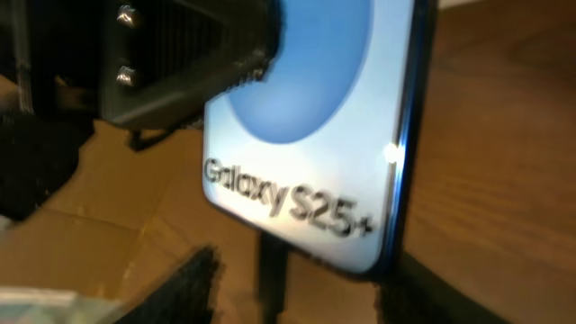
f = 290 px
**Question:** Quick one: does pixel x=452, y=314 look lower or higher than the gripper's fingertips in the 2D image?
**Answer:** lower

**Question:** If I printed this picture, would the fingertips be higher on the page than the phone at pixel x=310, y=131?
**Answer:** no

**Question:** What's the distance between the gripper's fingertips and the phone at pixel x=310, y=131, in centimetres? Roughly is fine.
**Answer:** 5 centimetres

